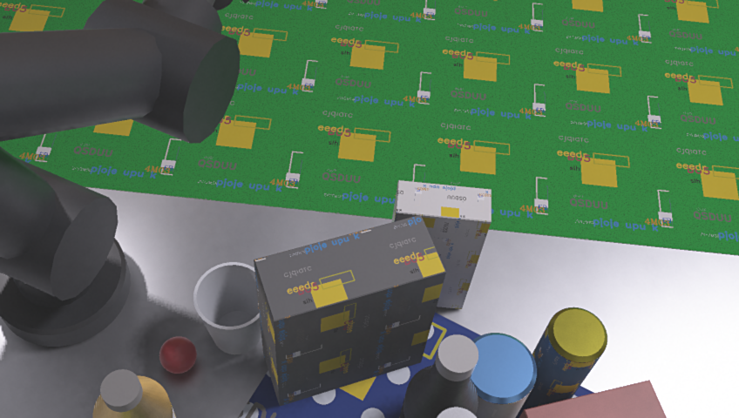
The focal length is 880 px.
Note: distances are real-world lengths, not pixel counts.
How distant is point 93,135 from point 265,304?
1239 millimetres

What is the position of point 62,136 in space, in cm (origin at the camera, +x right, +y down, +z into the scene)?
(-63.8, -15.1, 183.5)

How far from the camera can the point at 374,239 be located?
2.438 ft

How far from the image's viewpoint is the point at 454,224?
78.8 centimetres

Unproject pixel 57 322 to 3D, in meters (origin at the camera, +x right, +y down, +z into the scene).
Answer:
(-0.302, 0.110, 0.858)

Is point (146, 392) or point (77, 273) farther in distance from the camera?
point (77, 273)

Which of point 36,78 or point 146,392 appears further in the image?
point 146,392

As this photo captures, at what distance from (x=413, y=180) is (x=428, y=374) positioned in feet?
3.76

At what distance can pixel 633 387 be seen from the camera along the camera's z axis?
81.8 cm

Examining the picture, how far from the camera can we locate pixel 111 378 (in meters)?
0.69

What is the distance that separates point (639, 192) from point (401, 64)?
1.937 feet

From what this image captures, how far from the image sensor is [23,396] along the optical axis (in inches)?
33.54

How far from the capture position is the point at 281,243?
961 millimetres

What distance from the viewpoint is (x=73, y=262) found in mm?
790

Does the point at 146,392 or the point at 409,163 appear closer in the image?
the point at 146,392

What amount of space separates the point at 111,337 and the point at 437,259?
14.27 inches

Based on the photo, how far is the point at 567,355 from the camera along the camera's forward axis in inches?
30.02
